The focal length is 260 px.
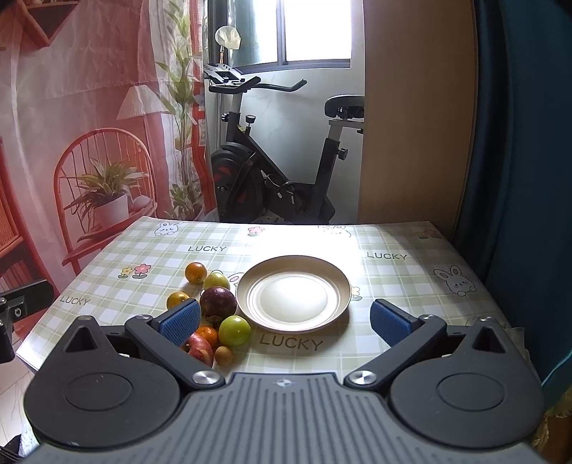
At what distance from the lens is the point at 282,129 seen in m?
1.48

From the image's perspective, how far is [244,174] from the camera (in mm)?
1360

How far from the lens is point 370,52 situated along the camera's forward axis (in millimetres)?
561

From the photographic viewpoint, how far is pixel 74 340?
0.201ft

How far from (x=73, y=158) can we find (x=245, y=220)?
40.85 inches

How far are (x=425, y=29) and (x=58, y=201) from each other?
3.627 ft

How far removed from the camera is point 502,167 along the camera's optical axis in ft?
1.38

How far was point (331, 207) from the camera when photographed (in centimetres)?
127.0

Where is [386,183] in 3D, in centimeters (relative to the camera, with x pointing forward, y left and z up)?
(71.3, -29.2, 14.9)

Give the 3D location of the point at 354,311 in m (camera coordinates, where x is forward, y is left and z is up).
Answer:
(0.413, -0.115, -0.123)

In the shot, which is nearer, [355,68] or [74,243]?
[74,243]

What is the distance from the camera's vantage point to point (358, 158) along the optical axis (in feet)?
4.38

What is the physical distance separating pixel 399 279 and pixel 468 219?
0.31m

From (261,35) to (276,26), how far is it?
0.399 ft

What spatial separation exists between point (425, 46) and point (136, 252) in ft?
2.94

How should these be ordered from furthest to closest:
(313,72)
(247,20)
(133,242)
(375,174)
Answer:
(247,20), (313,72), (375,174), (133,242)

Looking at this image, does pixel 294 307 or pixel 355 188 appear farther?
pixel 355 188

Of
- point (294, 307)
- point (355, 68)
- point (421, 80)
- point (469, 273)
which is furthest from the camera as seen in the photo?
point (355, 68)

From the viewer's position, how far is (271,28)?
52.02 inches

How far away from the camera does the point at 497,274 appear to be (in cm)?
41.2

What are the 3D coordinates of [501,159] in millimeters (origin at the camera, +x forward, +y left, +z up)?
(422, -478, 168)

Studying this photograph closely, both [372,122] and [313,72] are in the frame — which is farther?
[313,72]

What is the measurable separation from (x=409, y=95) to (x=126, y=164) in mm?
899
